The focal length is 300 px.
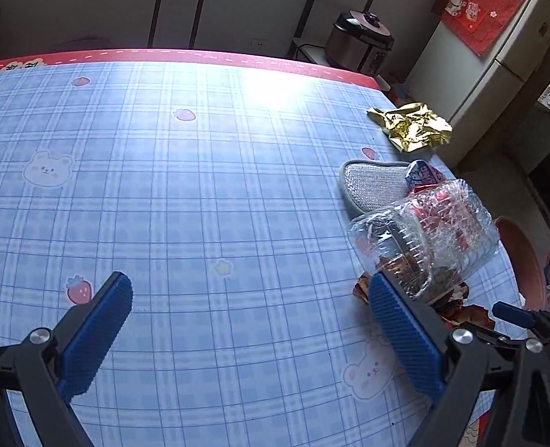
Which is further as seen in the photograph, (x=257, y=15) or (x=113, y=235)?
(x=257, y=15)

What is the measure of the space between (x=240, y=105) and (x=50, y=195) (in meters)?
0.277

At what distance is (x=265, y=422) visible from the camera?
0.208 m

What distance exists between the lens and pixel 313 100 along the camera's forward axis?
0.449 m

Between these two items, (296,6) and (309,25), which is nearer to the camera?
(296,6)

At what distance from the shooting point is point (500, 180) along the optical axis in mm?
2107

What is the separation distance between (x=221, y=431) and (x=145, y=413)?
0.062 m

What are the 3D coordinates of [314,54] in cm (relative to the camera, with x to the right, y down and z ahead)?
(19.1, -75.6, 117.7)

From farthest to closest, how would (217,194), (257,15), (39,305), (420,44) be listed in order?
1. (420,44)
2. (257,15)
3. (217,194)
4. (39,305)

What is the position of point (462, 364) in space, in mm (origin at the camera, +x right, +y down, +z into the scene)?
(51, 39, 61)

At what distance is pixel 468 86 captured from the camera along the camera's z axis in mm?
1196

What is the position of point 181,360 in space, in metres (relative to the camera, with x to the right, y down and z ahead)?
(-0.073, 0.115, 0.217)

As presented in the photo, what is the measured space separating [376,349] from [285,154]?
0.254 meters

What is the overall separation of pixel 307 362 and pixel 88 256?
220 millimetres

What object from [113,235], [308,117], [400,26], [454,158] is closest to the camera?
[113,235]

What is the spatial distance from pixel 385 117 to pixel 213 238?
35.9 centimetres

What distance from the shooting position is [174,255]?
26.0 cm

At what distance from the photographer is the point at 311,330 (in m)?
0.263

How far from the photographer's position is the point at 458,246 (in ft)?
0.853

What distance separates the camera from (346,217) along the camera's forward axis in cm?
34.2

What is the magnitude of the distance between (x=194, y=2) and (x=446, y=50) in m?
1.336

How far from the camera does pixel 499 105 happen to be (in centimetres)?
129.0

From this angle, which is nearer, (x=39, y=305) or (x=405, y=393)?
(x=39, y=305)
